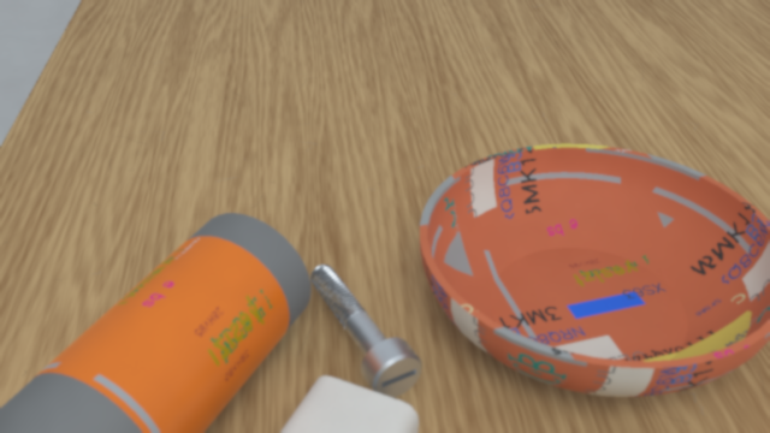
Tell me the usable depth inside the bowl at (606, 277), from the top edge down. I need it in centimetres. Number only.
3.3

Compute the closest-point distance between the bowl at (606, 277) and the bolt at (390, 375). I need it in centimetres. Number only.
1.6

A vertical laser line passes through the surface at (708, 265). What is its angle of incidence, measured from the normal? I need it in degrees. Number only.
41

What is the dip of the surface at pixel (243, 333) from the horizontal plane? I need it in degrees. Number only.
67

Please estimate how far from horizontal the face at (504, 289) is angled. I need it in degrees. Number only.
0

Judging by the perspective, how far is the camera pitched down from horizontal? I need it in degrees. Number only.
36

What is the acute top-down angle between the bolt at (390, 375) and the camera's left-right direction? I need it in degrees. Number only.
62

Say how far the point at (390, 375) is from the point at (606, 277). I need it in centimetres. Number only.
10.4

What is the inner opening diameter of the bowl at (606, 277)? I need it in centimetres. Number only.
12.2

